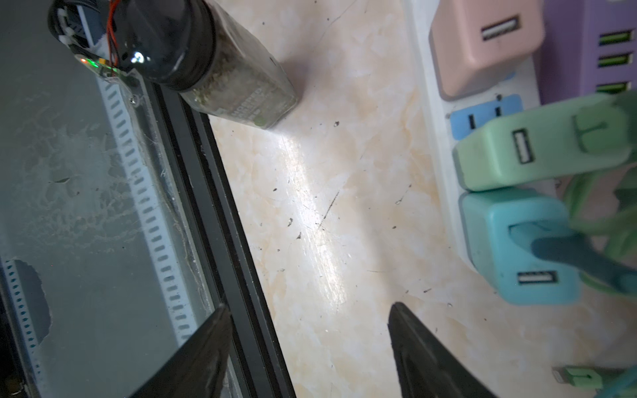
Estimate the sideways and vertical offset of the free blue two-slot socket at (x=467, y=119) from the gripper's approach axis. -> right: 0.091m, up: 0.064m
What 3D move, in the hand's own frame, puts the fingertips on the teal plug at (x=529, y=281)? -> right: 0.087m, up: 0.018m, forward: 0.000m
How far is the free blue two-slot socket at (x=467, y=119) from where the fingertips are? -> 0.129m
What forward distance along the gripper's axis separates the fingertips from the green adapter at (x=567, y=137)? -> 0.017m
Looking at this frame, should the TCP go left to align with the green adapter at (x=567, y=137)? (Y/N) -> N
